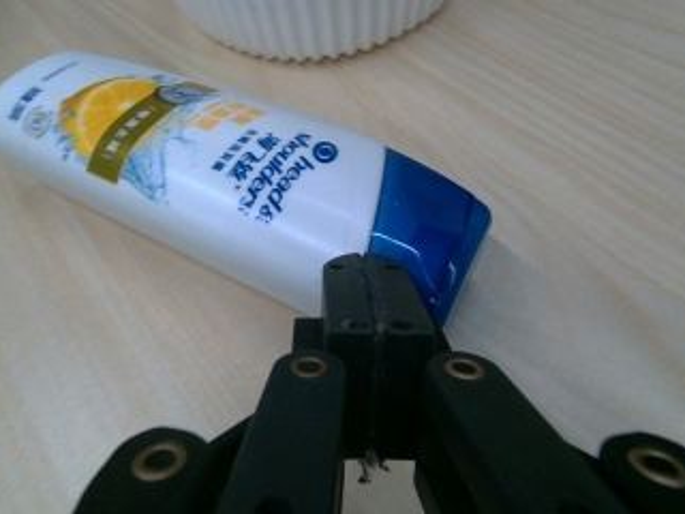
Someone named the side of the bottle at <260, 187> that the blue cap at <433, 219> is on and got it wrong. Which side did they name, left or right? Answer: left
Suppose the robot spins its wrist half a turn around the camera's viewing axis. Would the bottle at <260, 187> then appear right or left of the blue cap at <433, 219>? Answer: right
